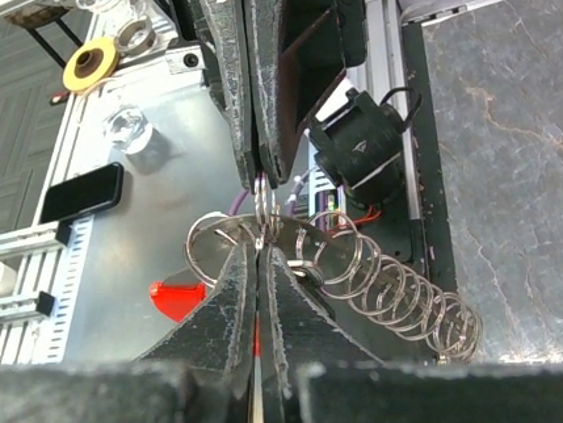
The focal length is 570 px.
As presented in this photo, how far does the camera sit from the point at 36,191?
2.241 m

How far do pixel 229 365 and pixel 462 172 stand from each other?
0.589 meters

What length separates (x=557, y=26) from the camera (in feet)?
2.181

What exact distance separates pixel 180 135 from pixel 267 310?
2.502 ft

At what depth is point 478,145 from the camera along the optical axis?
2.078ft

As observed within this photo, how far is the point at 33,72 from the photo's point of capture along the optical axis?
8.924 ft

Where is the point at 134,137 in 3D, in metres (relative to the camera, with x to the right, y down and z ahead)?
(-0.224, -0.113, 0.850)

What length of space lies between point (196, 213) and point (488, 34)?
1.428 feet

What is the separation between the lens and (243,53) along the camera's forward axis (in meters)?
0.154

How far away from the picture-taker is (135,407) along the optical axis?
0.110ft

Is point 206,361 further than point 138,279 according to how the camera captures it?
No

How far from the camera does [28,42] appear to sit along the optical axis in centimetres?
290.0

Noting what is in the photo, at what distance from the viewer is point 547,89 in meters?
0.630

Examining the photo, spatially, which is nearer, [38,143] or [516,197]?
[516,197]

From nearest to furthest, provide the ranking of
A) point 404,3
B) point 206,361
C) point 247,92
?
point 206,361
point 247,92
point 404,3

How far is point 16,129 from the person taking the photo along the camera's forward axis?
8.328ft

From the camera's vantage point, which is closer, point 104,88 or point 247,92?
point 247,92

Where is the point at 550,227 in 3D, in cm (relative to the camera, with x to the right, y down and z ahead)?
(26.2, 1.6, 55.8)

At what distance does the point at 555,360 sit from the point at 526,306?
0.173 ft

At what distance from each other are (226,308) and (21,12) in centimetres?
169.1

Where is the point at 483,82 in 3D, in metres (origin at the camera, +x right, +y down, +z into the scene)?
(0.239, -0.153, 0.670)

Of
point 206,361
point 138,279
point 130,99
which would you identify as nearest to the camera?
point 206,361
